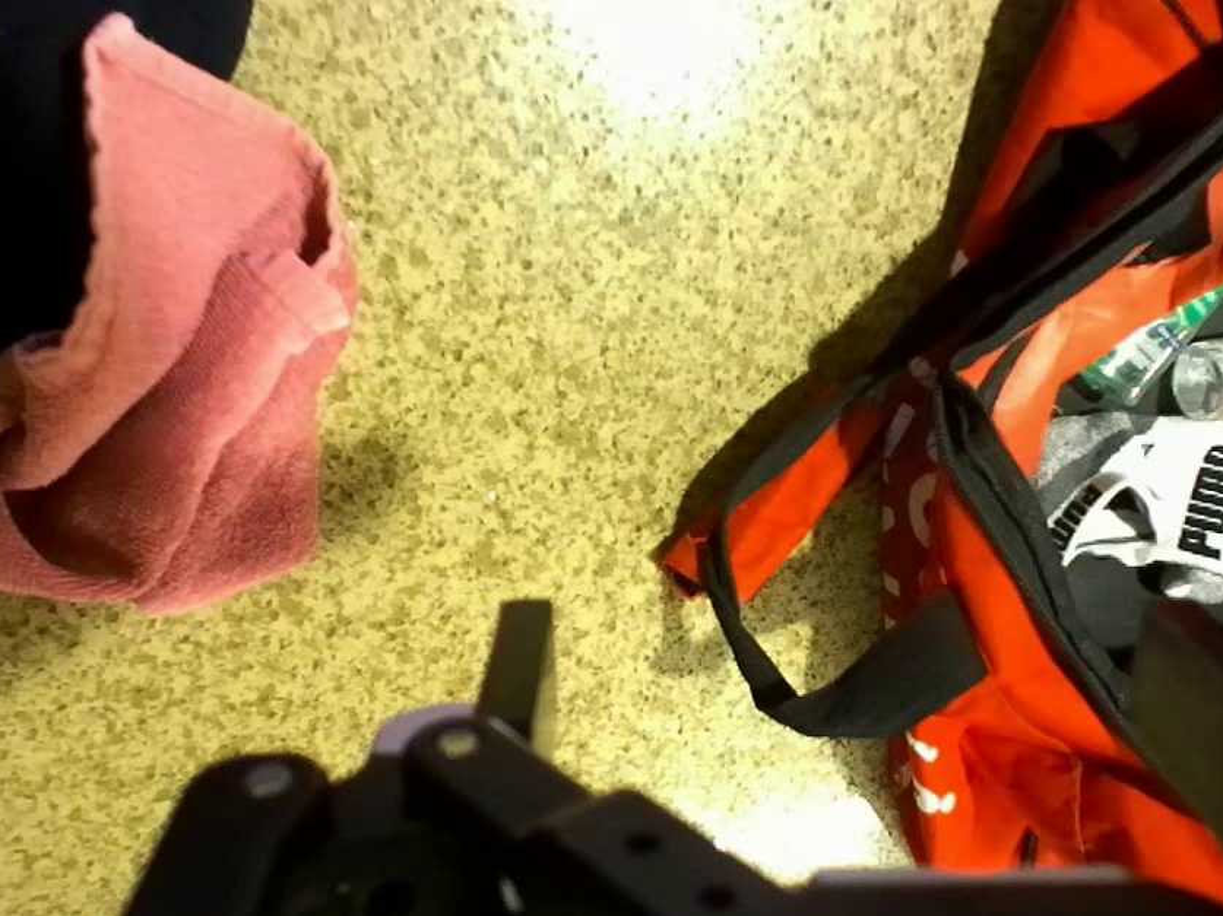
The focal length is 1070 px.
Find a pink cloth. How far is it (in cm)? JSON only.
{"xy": [88, 472], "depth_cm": 33.3}
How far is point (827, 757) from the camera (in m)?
0.513
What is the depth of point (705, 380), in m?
0.427
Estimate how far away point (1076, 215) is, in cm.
37.4
